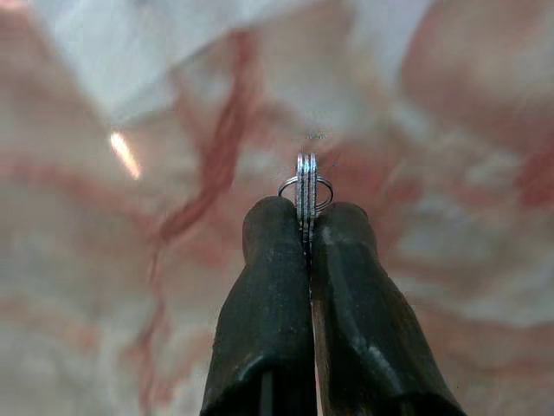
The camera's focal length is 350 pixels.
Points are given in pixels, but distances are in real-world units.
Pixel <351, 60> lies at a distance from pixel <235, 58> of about 4.0 centimeters.
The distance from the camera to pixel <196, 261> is 17.2 centimeters.
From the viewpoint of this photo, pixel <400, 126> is 12.5 centimeters away.
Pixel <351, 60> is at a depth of 11.5 centimeters.
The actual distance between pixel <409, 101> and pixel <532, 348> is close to 15.3 centimeters.
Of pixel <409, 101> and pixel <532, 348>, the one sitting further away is pixel <532, 348>.
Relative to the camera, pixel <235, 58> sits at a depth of 11.9 centimeters.
